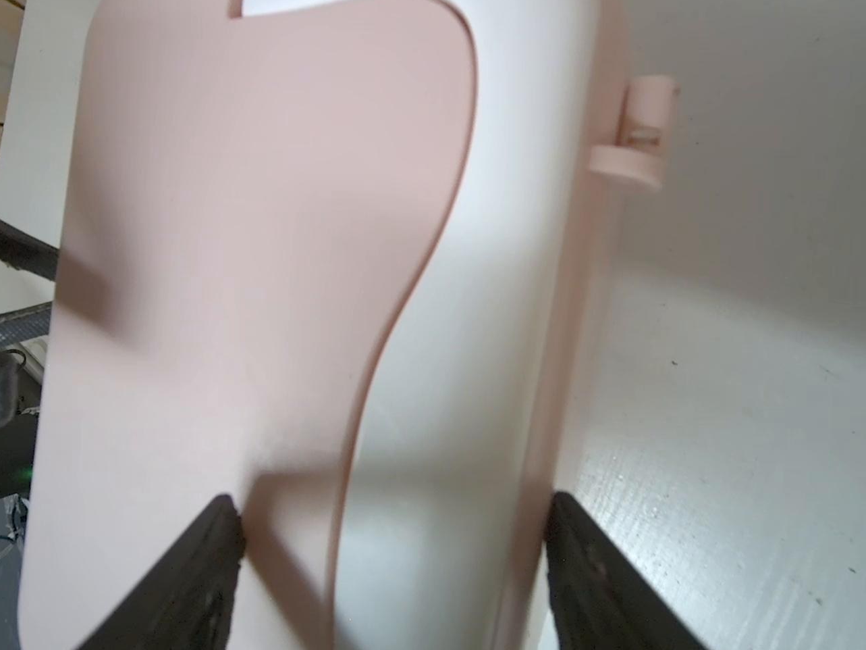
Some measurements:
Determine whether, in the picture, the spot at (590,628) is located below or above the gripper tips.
below
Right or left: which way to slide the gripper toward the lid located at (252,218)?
left
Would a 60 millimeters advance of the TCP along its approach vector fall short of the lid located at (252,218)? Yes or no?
no
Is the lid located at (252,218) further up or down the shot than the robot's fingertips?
up
